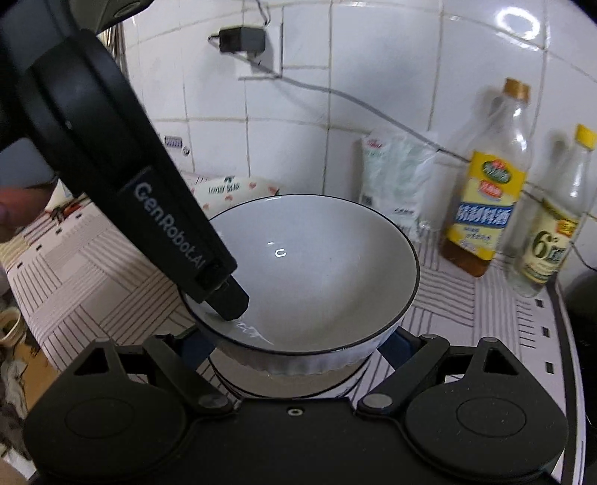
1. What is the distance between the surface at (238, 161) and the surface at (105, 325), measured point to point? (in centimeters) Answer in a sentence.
From the surface at (238, 161) to the surface at (105, 325) it is 37.3 centimetres.
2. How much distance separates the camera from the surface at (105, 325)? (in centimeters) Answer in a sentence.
From where the picture was taken, the surface at (105, 325) is about 25.7 centimetres away.
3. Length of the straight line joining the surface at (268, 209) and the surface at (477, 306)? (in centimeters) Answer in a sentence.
In the real scene, the surface at (268, 209) and the surface at (477, 306) are separated by 28.0 centimetres, point to point.
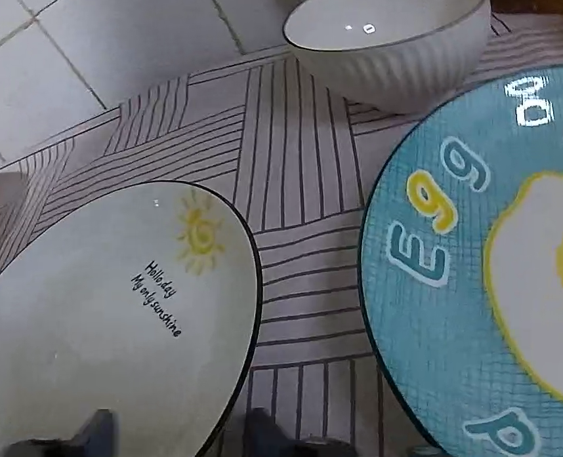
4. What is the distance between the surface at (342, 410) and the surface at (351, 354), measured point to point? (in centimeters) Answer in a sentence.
From the surface at (342, 410) to the surface at (351, 354) it is 2.2 centimetres.
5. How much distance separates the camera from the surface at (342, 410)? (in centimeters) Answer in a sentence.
From where the picture was taken, the surface at (342, 410) is about 15.7 centimetres away.
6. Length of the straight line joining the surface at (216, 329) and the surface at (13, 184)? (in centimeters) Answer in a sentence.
In the real scene, the surface at (216, 329) and the surface at (13, 184) are separated by 35.1 centimetres, point to point.
